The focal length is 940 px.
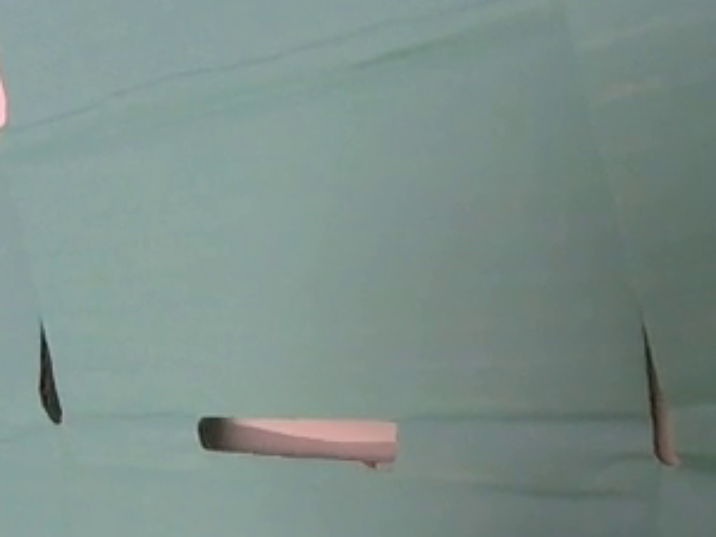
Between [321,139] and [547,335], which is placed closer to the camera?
[547,335]

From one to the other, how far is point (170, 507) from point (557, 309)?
0.227ft

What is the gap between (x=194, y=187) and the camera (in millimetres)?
132

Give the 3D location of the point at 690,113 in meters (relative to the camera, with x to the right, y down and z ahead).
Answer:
(0.030, -0.014, 0.083)

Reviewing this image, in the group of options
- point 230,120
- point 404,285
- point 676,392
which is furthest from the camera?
point 230,120

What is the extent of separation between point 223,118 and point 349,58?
0.077 feet

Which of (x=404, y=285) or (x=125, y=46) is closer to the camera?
(x=404, y=285)

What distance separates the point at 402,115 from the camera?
10.7 cm

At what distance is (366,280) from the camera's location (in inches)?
4.35

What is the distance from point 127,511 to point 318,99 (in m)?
0.069

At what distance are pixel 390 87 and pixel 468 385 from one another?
0.035 m

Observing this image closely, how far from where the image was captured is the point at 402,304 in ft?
0.351

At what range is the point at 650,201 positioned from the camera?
8.6cm

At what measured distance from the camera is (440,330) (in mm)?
104

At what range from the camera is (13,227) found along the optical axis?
169 millimetres

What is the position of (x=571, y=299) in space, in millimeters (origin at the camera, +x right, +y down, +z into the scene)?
(22, 3, 93)

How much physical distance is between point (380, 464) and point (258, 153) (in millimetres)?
42

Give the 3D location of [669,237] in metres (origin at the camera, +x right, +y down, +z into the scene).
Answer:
(0.029, -0.003, 0.085)

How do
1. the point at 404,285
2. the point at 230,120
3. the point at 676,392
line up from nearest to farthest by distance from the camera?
1. the point at 676,392
2. the point at 404,285
3. the point at 230,120

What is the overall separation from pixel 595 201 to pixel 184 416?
0.070 metres

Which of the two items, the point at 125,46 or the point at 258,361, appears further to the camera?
the point at 125,46

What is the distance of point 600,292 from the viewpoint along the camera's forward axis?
0.297ft

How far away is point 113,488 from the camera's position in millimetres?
144
